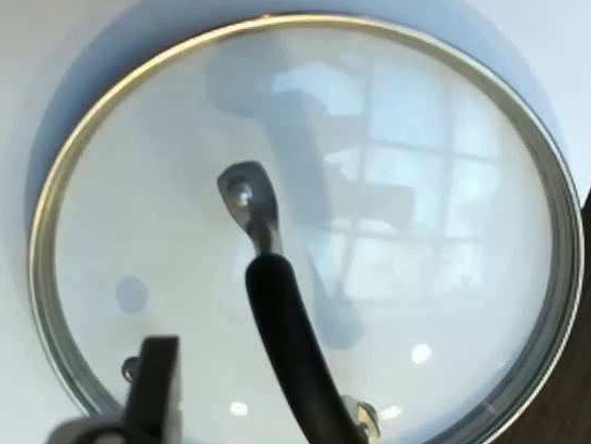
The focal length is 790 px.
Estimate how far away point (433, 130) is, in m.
0.218
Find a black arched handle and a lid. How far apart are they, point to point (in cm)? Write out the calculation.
Black arched handle: pixel (325, 415), depth ≈ 16.4 cm
Lid: pixel (425, 233), depth ≈ 23.3 cm
Offset in the image plane ≈ 5.5 cm
Depth offset = 23.3 − 16.4 = 6.9 cm
Distance = √(offset in the image plane² + depth offset²) = √(5.5² + 6.9²) = 8.8 cm
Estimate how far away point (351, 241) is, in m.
0.233
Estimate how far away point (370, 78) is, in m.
0.212
